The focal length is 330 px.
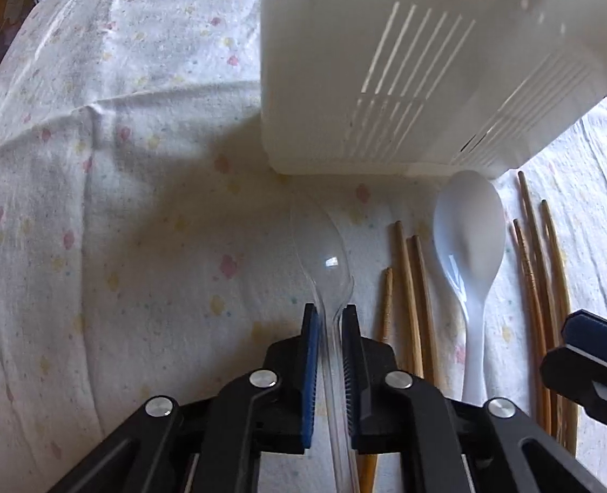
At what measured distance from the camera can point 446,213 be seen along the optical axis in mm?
147

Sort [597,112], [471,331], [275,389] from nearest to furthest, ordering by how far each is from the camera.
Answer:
[275,389], [471,331], [597,112]

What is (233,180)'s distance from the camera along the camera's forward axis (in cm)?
14.6

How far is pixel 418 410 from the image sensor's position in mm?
66

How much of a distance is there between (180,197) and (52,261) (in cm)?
7.4

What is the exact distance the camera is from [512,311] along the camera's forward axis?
142 mm

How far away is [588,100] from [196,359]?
0.189 m

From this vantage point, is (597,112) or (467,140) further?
(597,112)

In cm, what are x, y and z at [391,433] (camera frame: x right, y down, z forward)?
(1.9, 4.3, 6.6)

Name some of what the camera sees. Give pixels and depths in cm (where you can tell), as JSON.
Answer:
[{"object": "white floral tablecloth", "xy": [115, 182], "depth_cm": 14.1}, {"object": "clear plastic spoon", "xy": [326, 258]}, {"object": "white slotted utensil holder", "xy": [418, 43], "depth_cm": 7.2}]

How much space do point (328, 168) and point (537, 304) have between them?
129mm

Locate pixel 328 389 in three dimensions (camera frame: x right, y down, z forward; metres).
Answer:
(0.009, 0.057, 0.124)

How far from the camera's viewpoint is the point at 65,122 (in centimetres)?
14.7

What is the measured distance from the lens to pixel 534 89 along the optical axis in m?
0.084

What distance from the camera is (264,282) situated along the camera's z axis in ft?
0.445

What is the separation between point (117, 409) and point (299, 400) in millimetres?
93

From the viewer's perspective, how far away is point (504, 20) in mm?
59

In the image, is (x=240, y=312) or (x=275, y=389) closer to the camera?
(x=275, y=389)
